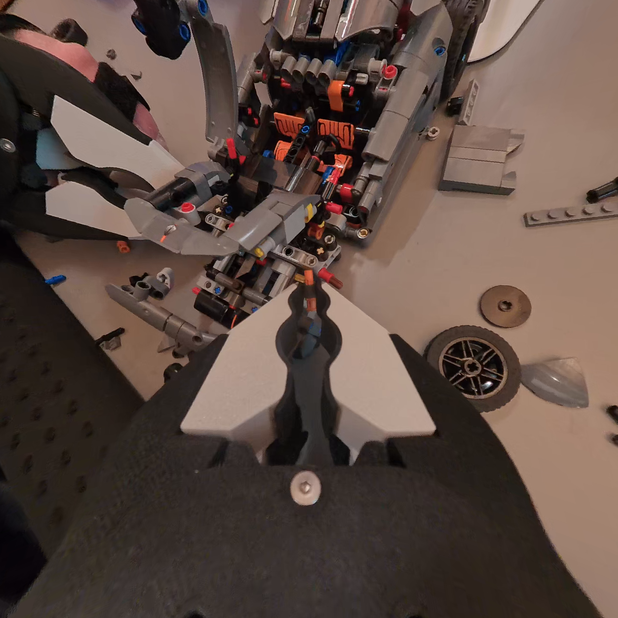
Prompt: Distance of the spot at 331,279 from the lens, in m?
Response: 0.152 metres

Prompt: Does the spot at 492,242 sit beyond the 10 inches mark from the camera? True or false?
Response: false

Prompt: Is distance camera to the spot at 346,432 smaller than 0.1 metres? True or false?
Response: true

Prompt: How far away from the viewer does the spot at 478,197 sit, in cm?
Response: 16.1 centimetres

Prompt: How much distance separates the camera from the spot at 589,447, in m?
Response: 0.122 metres

